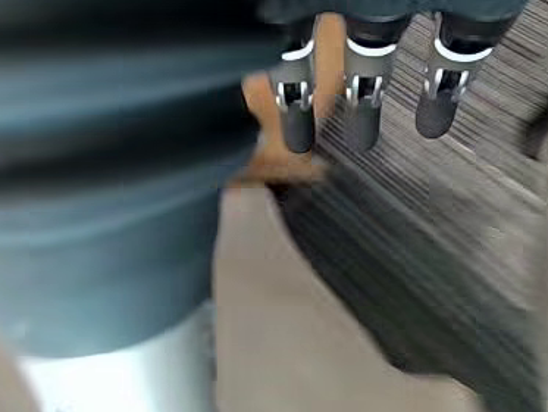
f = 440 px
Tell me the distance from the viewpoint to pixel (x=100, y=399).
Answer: Pixel (x=100, y=399) has a depth from the camera of 89 mm.
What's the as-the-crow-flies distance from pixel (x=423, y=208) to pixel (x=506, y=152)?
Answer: Straight-line distance, pixel (x=423, y=208) to pixel (x=506, y=152): 169 mm.
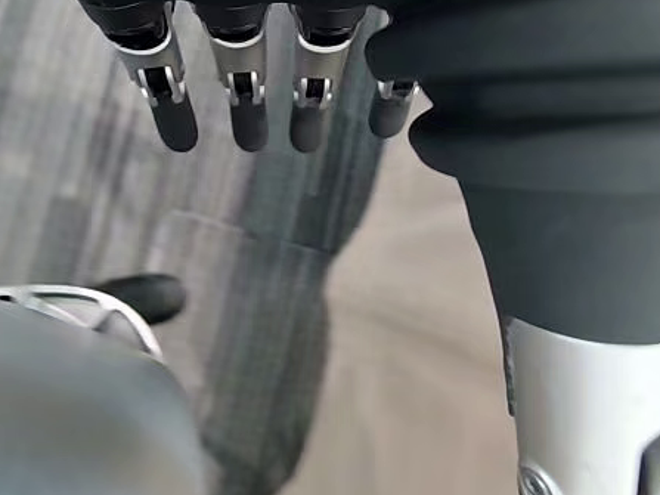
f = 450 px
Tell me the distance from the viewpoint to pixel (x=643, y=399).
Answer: Pixel (x=643, y=399) has a depth from the camera of 68 mm.
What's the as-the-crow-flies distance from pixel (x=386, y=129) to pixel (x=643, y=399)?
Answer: Straight-line distance, pixel (x=386, y=129) to pixel (x=643, y=399): 121 mm.
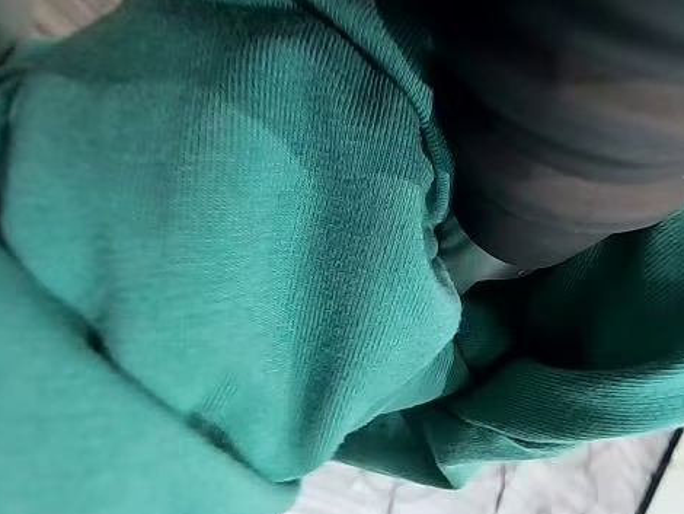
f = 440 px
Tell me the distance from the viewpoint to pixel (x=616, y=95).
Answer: Pixel (x=616, y=95) has a depth from the camera of 55 mm.
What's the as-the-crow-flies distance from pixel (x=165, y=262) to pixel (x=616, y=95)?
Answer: Straight-line distance, pixel (x=165, y=262) to pixel (x=616, y=95): 67 mm.
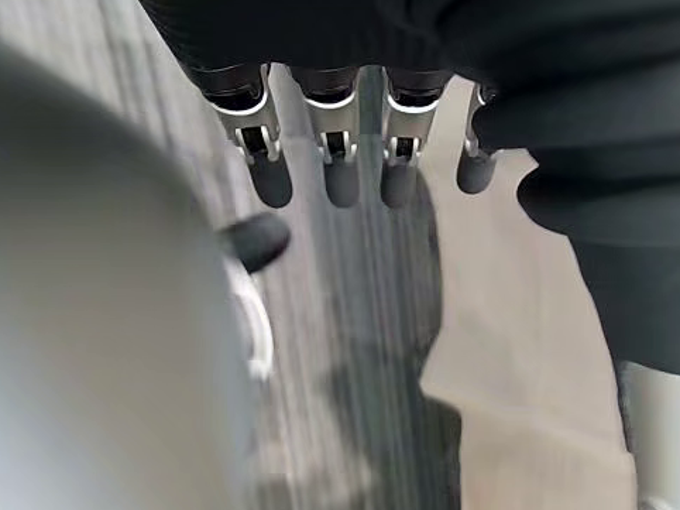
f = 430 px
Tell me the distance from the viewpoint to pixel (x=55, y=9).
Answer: Pixel (x=55, y=9) has a depth from the camera of 493 mm.
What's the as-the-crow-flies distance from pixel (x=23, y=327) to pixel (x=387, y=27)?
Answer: Straight-line distance, pixel (x=23, y=327) to pixel (x=387, y=27): 103 mm.
